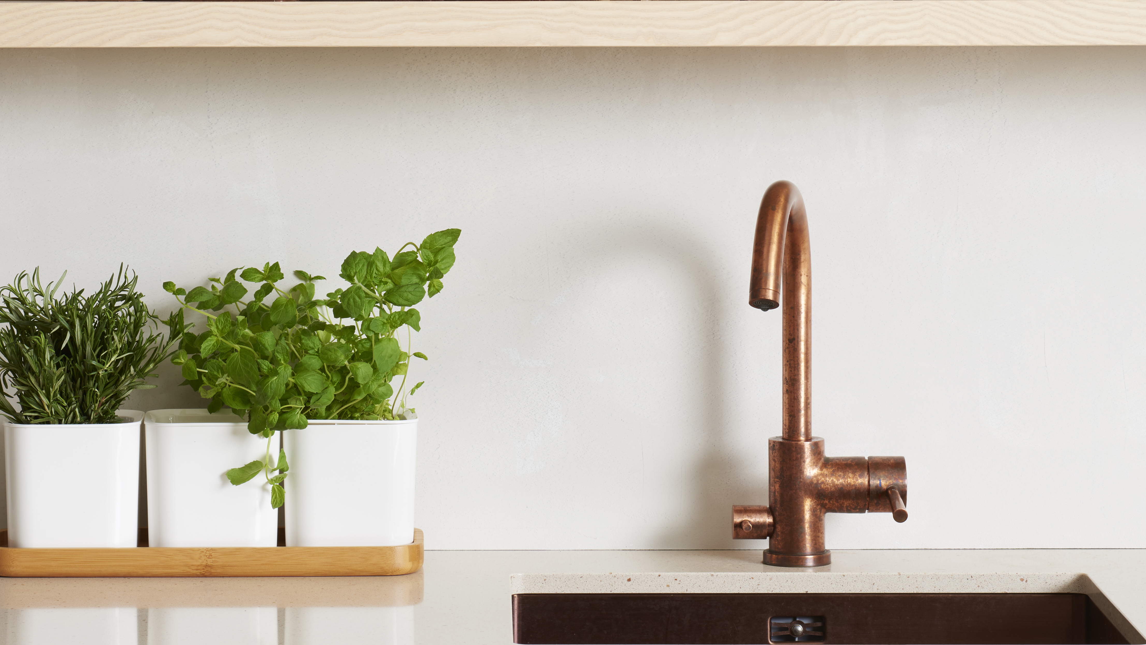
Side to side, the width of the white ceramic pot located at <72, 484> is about 12 centimeters.
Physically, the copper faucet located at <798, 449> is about 35 centimeters in length.
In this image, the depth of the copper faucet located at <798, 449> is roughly 152 centimeters.
